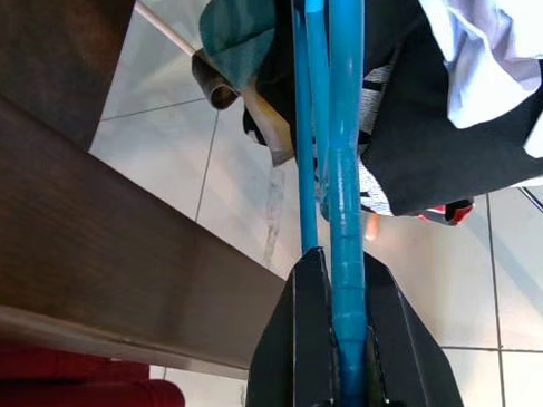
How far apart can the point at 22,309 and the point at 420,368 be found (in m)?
0.111

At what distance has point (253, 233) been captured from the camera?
92.2cm

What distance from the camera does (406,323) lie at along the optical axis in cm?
7.5

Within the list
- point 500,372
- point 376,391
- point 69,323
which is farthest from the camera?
point 500,372

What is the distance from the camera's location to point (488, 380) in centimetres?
61.7

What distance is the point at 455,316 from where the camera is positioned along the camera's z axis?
665 mm

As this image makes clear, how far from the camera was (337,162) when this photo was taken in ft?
0.271

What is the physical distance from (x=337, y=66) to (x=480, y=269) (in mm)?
673

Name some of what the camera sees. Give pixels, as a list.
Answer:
- blue hanger (332,110)

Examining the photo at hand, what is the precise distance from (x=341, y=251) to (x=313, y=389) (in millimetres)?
25

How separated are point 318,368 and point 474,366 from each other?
0.668 meters

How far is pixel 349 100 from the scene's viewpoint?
0.081 metres

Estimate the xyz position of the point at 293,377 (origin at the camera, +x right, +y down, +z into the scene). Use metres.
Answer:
(0.004, 0.026, 0.068)

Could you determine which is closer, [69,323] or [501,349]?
[69,323]

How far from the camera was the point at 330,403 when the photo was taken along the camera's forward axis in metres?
0.064

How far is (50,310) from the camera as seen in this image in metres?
0.135

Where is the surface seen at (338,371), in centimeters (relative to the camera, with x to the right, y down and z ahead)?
(1.1, 2.7, 7.2)

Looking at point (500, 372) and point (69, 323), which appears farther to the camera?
point (500, 372)
